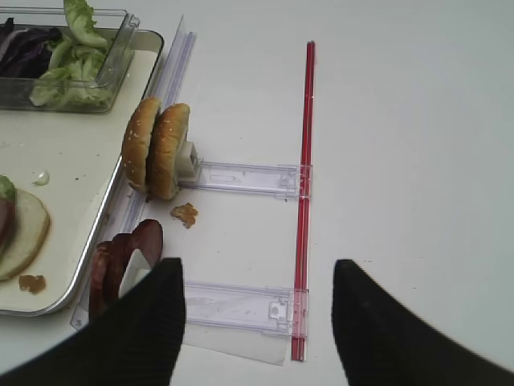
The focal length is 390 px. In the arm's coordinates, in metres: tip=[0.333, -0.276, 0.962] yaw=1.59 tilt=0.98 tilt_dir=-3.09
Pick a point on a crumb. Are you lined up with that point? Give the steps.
Crumb: at (185, 214)
Spot straight below the gripper: below the picture
Gap right in the picture ≈ -0.076 m
Gap up in the picture ≈ 0.142 m
Picture right, in the arm's axes = (cos(yaw), sin(yaw)) = (cos(1.59), sin(1.59)) = (-0.019, 1.000)
Picture up, in the arm's axes = (-sin(yaw), cos(yaw)) = (-1.000, -0.019)
Move = gap right × picture right + gap up × picture up = -0.076 × (-0.019, 1.000) + 0.142 × (-1.000, -0.019) = (-0.141, -0.079) m
New position = tip + move = (0.333, -0.276) + (-0.141, -0.079) = (0.192, -0.355) m
Length of the move = √((-0.141)² + (-0.079)²) = 0.162 m
Lined up (within 0.02 m)? 0.162 ≥ 0.02, so no
